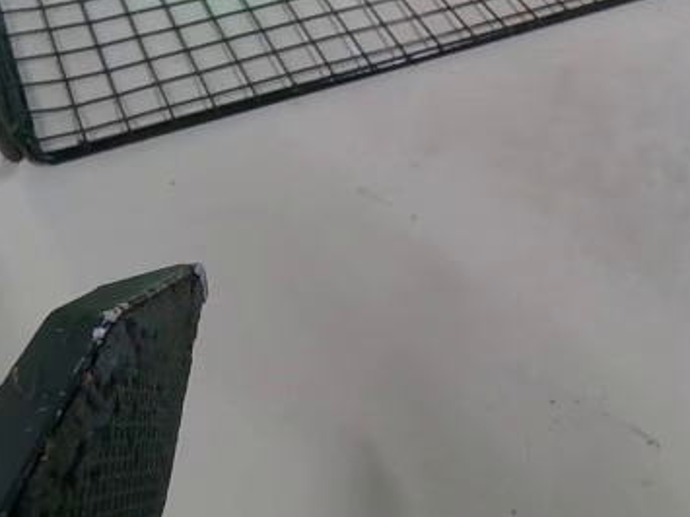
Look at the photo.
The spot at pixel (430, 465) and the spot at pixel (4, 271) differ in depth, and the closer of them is the spot at pixel (430, 465).
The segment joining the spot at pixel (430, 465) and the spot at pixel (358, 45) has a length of 13.9 centimetres.
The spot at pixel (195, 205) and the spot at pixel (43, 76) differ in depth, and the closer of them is the spot at pixel (195, 205).
